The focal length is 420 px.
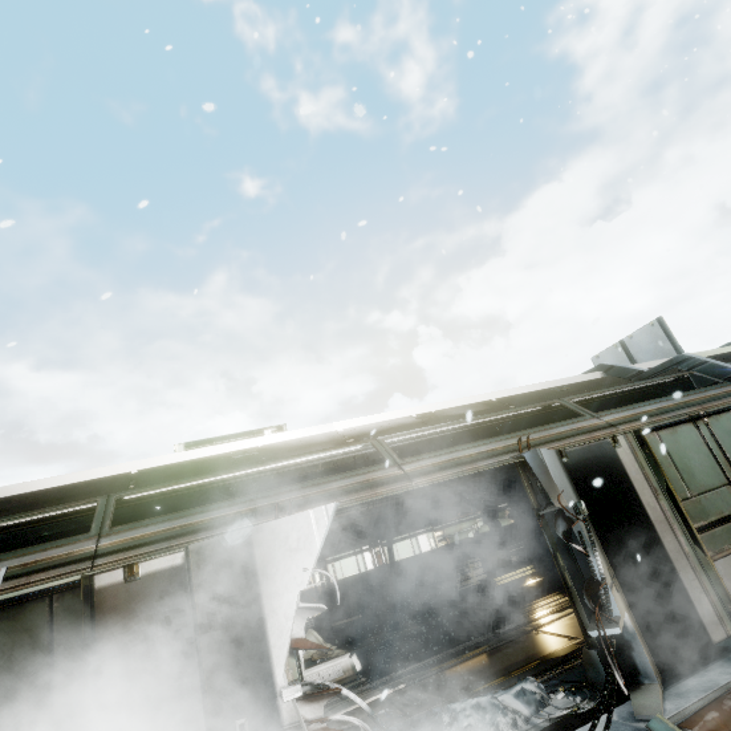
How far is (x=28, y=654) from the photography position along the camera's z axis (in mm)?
3407

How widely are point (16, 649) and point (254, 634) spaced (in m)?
1.96

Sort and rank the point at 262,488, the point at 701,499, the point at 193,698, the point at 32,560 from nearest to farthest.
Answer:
the point at 193,698 < the point at 32,560 < the point at 701,499 < the point at 262,488

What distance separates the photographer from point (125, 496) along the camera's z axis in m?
5.45

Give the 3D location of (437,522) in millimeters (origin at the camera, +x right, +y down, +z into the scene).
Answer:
(2247, 5076, 13533)

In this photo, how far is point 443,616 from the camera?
421 inches

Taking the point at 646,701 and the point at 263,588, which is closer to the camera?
the point at 263,588

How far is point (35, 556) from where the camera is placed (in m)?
4.16

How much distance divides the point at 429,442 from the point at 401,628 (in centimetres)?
467

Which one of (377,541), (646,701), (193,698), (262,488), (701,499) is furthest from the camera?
(377,541)

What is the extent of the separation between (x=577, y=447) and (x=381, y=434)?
10.5ft

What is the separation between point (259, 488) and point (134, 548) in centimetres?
526

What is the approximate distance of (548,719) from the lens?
4.69m

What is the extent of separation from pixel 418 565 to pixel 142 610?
10335mm

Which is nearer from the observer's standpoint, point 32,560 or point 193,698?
point 193,698

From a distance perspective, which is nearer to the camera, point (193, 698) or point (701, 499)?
point (193, 698)

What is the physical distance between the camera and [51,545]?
14.1 ft

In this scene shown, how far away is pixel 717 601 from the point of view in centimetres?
565

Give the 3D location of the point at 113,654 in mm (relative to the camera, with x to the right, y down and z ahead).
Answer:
(-2313, 2672, 3745)

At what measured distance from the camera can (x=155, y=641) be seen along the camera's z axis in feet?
12.6

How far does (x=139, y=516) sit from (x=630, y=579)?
8.60 metres

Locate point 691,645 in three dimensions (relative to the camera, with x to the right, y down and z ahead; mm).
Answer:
(3961, 3446, 5281)

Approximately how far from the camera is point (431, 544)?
13.2m
